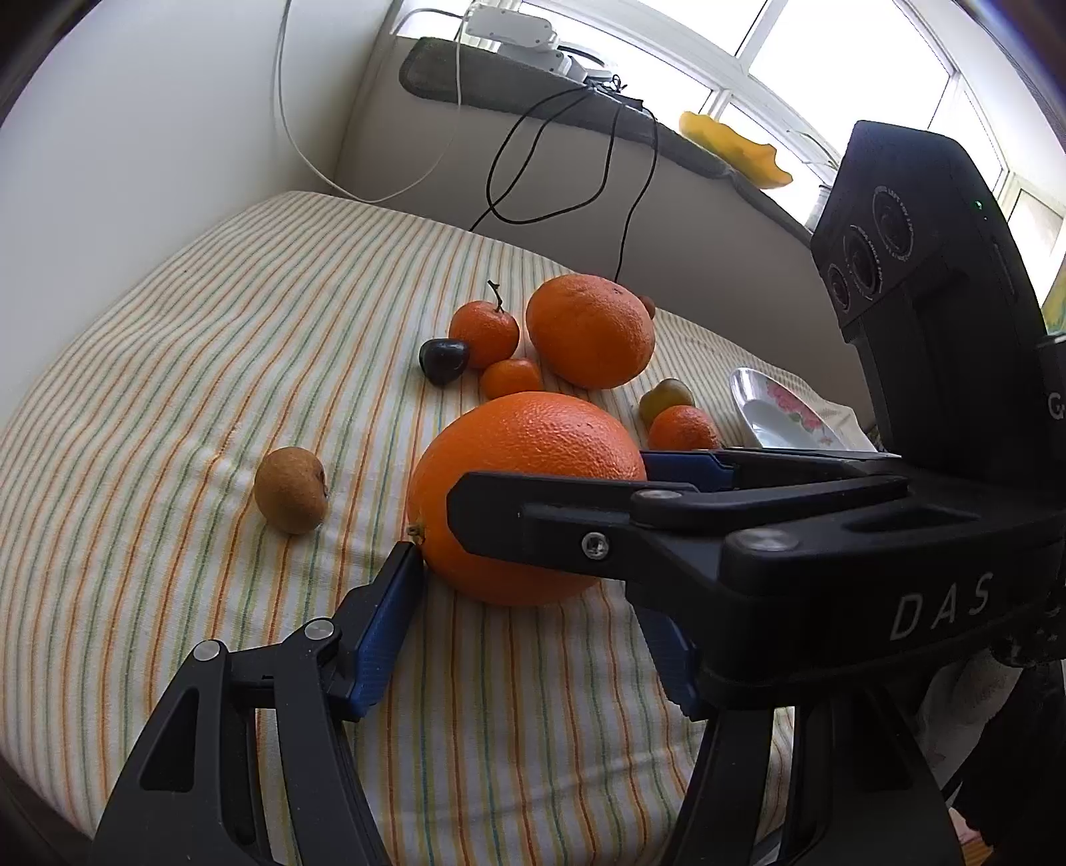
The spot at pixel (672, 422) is 25 mm above the bed.
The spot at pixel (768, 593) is 93 mm above the bed.
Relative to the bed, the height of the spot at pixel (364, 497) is 0 mm.
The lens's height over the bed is 120 mm.
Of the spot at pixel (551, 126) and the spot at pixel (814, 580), the spot at pixel (551, 126) is higher.
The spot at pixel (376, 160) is 20 mm above the bed.
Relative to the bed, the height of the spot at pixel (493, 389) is 0 mm.
